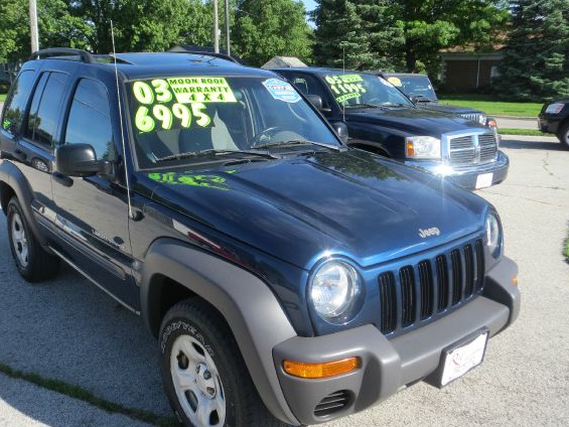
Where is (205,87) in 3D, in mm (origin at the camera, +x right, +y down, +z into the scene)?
(-512, -824, 3550)

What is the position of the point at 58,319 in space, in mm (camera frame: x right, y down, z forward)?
(-1724, 812, 4141)

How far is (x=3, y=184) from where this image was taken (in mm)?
5006

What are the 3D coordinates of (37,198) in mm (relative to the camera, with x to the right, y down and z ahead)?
(-1974, -117, 4333)

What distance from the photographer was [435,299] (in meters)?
2.57

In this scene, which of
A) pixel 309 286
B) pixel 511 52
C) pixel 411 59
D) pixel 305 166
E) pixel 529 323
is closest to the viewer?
pixel 309 286

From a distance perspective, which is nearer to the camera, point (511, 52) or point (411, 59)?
point (511, 52)

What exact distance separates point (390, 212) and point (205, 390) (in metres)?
1.23

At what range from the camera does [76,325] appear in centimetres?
404

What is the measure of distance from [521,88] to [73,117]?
31033 mm

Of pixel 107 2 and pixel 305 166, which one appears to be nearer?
pixel 305 166

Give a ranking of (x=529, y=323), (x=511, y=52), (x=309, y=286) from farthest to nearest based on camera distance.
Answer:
1. (x=511, y=52)
2. (x=529, y=323)
3. (x=309, y=286)

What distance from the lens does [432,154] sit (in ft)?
21.6

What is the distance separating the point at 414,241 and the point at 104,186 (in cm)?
186

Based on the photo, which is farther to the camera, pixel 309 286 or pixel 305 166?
pixel 305 166

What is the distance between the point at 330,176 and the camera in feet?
10.1

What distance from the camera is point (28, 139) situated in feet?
14.5

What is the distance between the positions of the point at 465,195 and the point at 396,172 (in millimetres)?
430

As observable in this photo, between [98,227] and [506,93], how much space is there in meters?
31.7

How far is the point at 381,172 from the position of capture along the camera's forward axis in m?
3.30

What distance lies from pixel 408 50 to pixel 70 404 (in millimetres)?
37211

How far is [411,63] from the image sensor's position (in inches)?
1480

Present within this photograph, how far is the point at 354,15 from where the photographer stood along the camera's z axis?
30.9m
